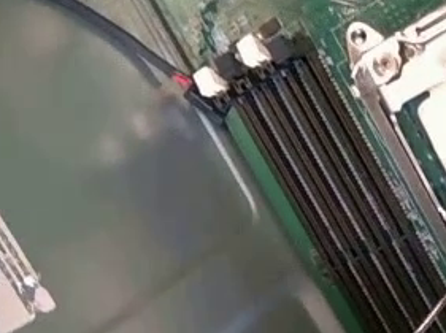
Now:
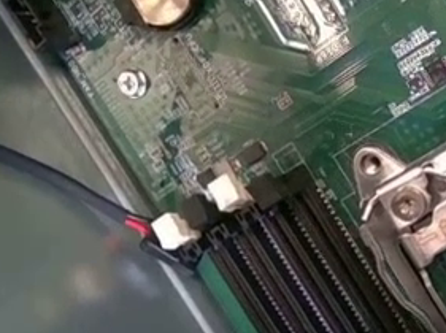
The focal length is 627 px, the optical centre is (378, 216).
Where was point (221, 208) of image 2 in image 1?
[246, 63]
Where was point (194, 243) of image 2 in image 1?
[224, 93]
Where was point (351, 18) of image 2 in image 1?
out of view
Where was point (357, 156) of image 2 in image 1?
[350, 29]
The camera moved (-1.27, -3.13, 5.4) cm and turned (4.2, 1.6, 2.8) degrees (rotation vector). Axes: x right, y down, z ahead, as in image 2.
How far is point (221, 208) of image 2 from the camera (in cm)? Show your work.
In image 1: (246, 63)
Lens distortion: small
With the camera's turn undone = (246, 63) rotated by (-4.2, -1.6, -2.8) degrees = (224, 117)
Shift in y = 117 − 208 = -91 px
Pixels from centre = 117 − 216 = -99 px
Depth = (focal length × move down − pixels from centre × move ahead) / shift = (627 × (-3.13) − (-99) × 5.4) / (-91) = (-1962.51 − (-534.6)) / (-91) = -1427.91 / (-91) = 15.7 cm
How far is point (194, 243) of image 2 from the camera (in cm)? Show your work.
In image 1: (224, 93)
Lens distortion: small
With the camera's turn undone = (224, 93) rotated by (-4.2, -1.6, -2.8) degrees = (202, 147)
Shift in y = 147 − 243 = -96 px
Pixels from centre = 147 − 216 = -69 px
Depth = (focal length × move down − pixels from centre × move ahead) / shift = (627 × (-3.13) − (-69) × 5.4) / (-96) = (-1962.51 − (-372.6)) / (-96) = -1589.91 / (-96) = 16.6 cm
